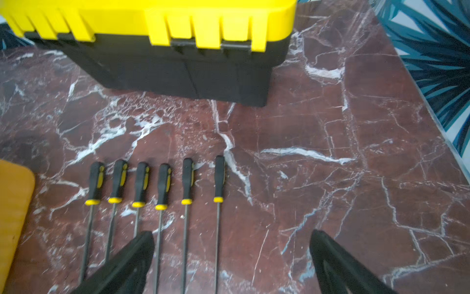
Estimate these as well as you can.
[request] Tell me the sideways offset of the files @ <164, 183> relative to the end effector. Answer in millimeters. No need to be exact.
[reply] Maybe 98 mm to the left.
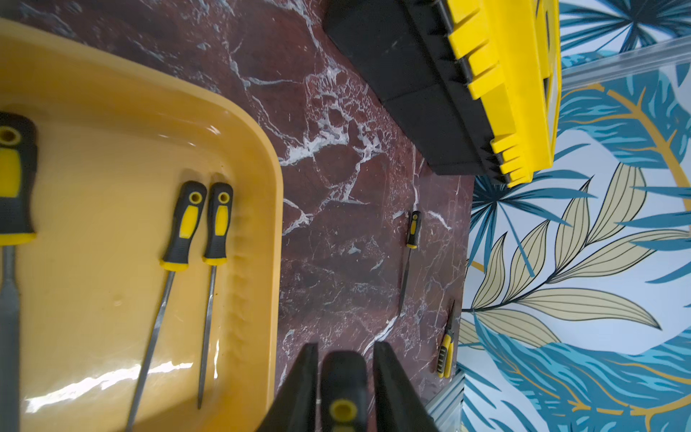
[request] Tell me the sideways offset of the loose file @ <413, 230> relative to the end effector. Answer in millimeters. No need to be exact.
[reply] Maybe 117 mm to the right.
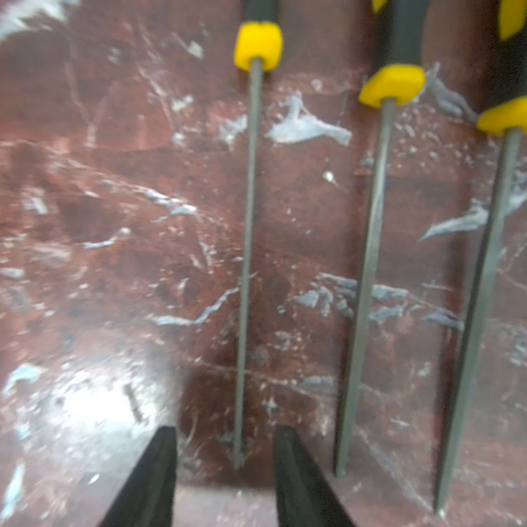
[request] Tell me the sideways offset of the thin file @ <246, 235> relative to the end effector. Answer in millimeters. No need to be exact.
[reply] Maybe 6 mm to the right.
